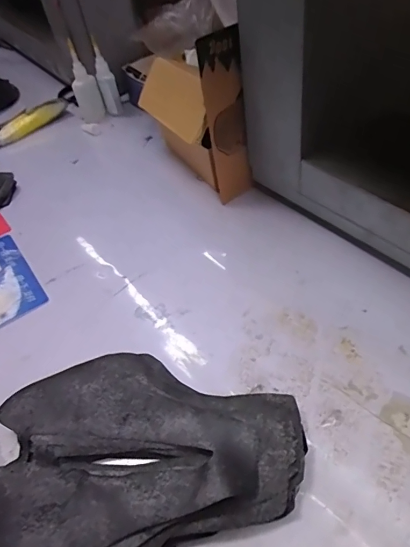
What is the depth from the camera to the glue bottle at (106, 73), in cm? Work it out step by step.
Opposite edges: (93, 38), (116, 115)
True size parallel to the image plane ≈ 15.0 cm
Apparent size = √((116 - 93)² + (115 - 38)²) = 80 px
Focal length ≈ 420 px
Depth = focal length × true size / apparent size = 420 × 15.0 / 80 = 78.8 cm
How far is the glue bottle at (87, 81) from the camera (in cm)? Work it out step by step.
Opposite edges: (70, 40), (96, 122)
True size parallel to the image plane ≈ 15.6 cm
Apparent size = √((96 - 70)² + (122 - 40)²) = 86 px
Depth = focal length × true size / apparent size = 420 × 15.6 / 86 = 76.2 cm
